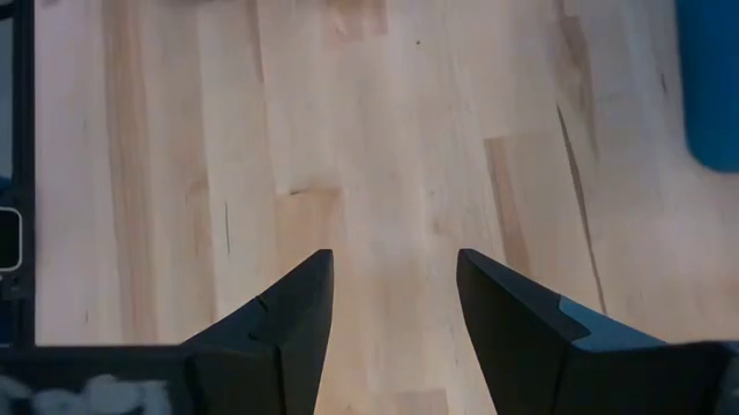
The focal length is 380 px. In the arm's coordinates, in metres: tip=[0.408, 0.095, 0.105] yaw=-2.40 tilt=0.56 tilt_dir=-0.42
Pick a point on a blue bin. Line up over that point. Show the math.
Blue bin: pixel (711, 80)
Going straight down, the gripper lands at: (433, 269)
Gap right in the picture ≈ 0.139 m
Gap up in the picture ≈ 0.092 m
Picture right, in the arm's axes = (cos(yaw), sin(yaw)) = (cos(-2.40), sin(-2.40)) = (-0.737, -0.675)
Picture up, in the arm's axes = (-sin(yaw), cos(yaw)) = (0.675, -0.737)
Move = gap right × picture right + gap up × picture up = 0.139 × (-0.737, -0.675) + 0.092 × (0.675, -0.737) = (-0.040, -0.162) m
Target = tip + move = (0.408, 0.095) + (-0.040, -0.162) = (0.368, -0.067) m
Length of the move = √((-0.040)² + (-0.162)²) = 0.167 m
Already lined up (within 0.02 m)? 0.167 ≥ 0.02, so no
